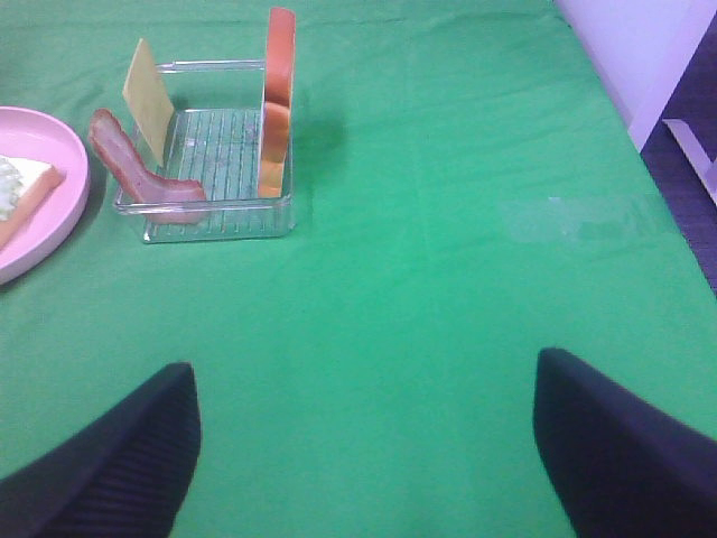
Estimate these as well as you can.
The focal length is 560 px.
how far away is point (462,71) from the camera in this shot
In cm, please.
61 cm.
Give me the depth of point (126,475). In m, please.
0.09 m.
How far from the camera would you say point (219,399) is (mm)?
369 mm.
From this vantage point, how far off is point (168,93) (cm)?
58 cm.
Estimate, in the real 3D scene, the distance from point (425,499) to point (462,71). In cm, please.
45 cm.
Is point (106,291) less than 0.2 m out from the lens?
No.
